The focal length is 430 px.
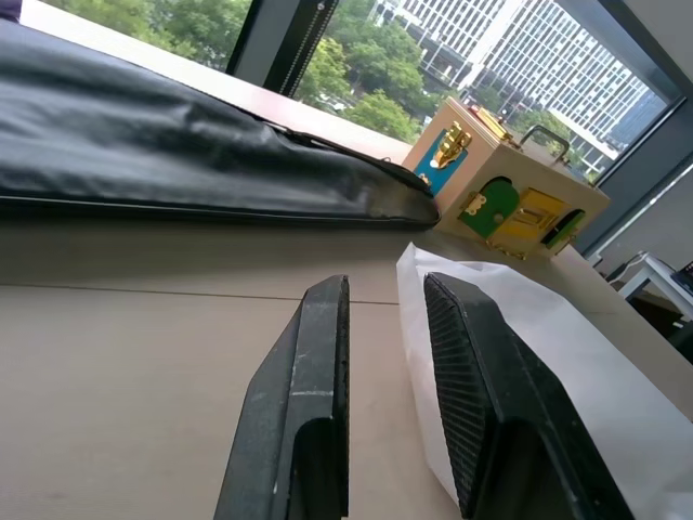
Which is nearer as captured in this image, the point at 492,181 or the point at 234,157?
the point at 234,157

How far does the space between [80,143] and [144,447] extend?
0.168 m

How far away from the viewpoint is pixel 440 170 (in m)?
0.471

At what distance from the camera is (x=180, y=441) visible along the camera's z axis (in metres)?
0.154

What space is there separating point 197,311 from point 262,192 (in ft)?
0.384

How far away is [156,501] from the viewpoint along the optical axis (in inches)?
5.36

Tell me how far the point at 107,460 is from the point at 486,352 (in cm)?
13.2

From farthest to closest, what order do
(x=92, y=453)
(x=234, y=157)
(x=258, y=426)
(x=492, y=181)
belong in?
(x=492, y=181), (x=234, y=157), (x=92, y=453), (x=258, y=426)

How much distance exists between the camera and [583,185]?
20.06 inches

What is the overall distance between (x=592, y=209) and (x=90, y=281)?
0.563 metres

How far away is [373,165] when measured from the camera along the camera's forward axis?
1.353 ft

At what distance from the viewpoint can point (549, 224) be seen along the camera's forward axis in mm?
528

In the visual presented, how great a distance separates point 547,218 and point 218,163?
15.74 inches

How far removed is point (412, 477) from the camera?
0.184 metres

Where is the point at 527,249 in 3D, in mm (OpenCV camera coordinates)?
(229, -15, 546)

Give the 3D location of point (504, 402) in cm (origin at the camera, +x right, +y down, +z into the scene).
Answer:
(2.2, 2.0, 6.1)

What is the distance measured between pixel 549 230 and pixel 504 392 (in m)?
0.533

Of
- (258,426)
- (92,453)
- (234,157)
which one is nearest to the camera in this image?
(258,426)

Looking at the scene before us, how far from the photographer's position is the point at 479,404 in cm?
6.2

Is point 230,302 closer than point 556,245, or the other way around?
point 230,302

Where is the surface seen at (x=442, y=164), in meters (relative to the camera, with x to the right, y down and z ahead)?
(0.104, -0.107, 0.471)

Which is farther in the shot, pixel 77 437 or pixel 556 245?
pixel 556 245

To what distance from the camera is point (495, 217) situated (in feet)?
1.566
